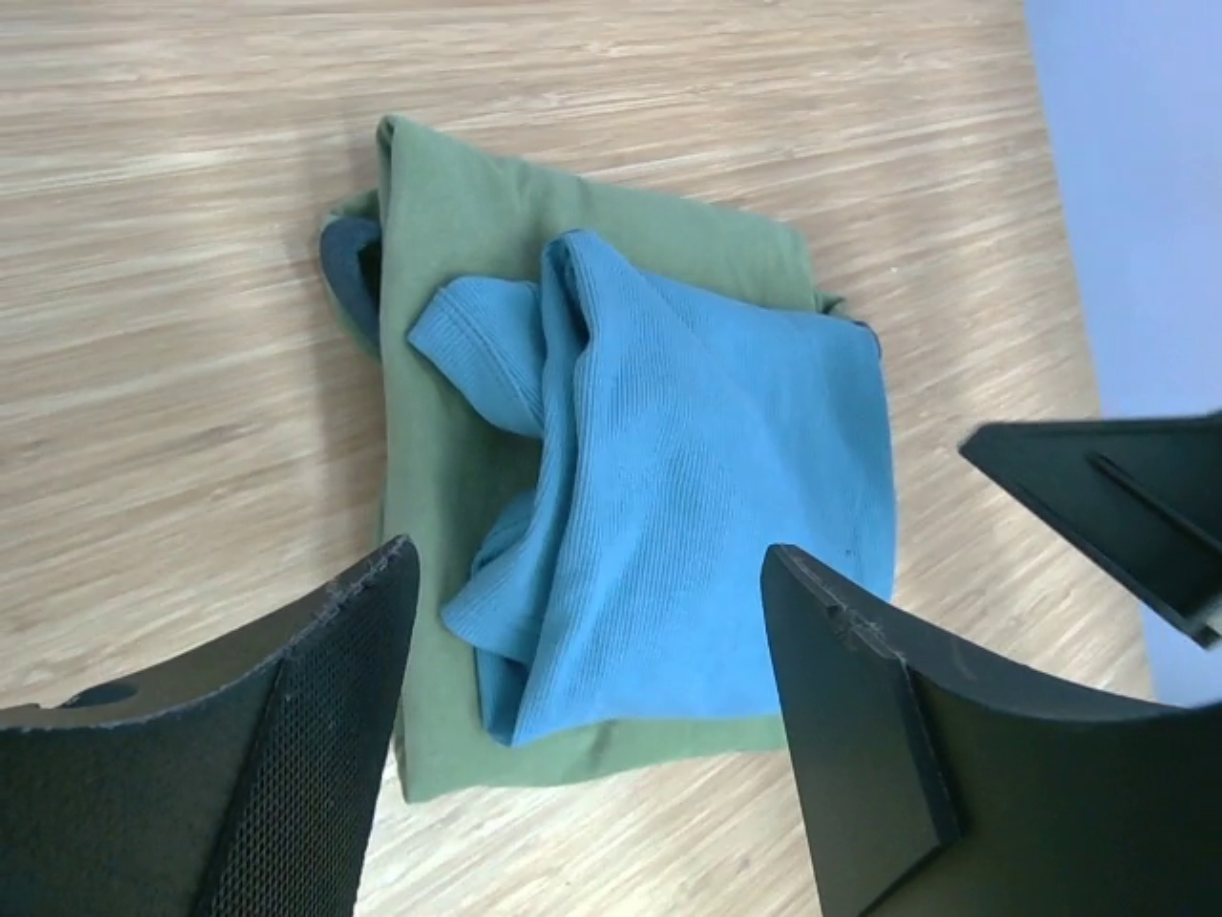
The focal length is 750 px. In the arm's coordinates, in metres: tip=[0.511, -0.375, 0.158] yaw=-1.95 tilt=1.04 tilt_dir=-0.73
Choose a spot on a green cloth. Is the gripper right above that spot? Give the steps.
Green cloth: at (464, 211)
Where the gripper would land: (434, 539)
Error right in the picture ~ 0.008 m
Error up in the picture ~ 0.107 m
Picture right, in the arm's axes = (cos(yaw), sin(yaw)) = (cos(-1.95), sin(-1.95)) = (-0.370, -0.929)
Picture up, in the arm's axes = (-sin(yaw), cos(yaw)) = (0.929, -0.370)
Move = error right * picture right + error up * picture up = 0.008 * (-0.370, -0.929) + 0.107 * (0.929, -0.370) = (0.096, -0.047) m
New position = tip + move = (0.511, -0.375) + (0.096, -0.047) = (0.607, -0.422) m
Length of the move = sqrt(0.096**2 + (-0.047)**2) = 0.107 m
Lined up (within 0.02 m)? 0.107 >= 0.02, so no
